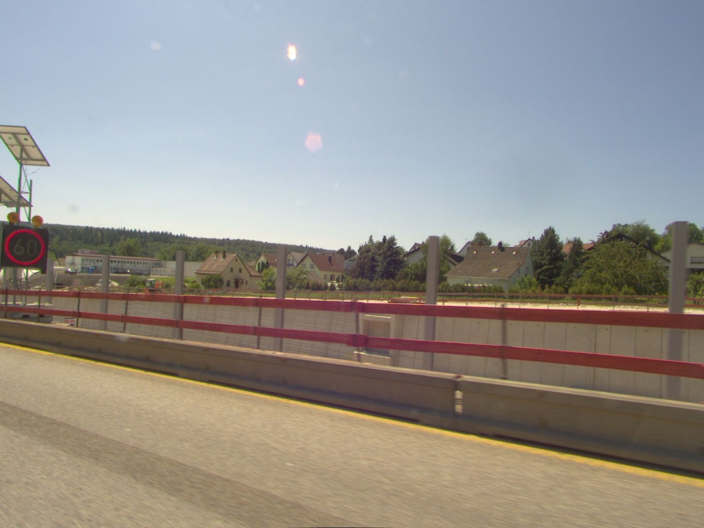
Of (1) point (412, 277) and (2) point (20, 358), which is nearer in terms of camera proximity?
(2) point (20, 358)

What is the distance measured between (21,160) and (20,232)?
3.01 m

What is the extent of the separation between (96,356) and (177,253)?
342 inches

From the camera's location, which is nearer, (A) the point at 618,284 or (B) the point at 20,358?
(B) the point at 20,358

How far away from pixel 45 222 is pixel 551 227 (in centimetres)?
7293

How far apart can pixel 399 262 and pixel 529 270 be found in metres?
22.3

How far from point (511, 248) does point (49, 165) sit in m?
64.1

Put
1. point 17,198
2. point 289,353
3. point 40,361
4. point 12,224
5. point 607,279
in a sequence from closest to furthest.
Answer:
1. point 40,361
2. point 12,224
3. point 17,198
4. point 289,353
5. point 607,279

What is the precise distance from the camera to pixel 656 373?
25974 mm

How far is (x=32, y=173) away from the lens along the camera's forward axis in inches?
599

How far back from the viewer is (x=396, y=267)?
7977 cm

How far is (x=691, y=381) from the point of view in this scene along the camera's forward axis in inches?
989

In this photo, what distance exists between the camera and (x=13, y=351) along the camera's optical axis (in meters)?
8.59

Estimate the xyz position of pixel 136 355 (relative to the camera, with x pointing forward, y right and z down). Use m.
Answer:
(7.30, -3.71, 1.51)

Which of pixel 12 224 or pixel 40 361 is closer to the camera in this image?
pixel 40 361

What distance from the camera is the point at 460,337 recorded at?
32.0m

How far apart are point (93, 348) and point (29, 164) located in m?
11.5

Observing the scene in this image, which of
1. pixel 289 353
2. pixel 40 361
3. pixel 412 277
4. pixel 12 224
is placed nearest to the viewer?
pixel 40 361

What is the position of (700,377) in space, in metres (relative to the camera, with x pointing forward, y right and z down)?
(25.01, 19.77, 6.21)

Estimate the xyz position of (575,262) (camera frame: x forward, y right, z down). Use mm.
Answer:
(66592, 33912, -139)

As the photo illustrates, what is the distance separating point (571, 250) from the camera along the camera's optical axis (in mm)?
66901

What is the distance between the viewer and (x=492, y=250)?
230 feet

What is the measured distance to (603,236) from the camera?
65.1m
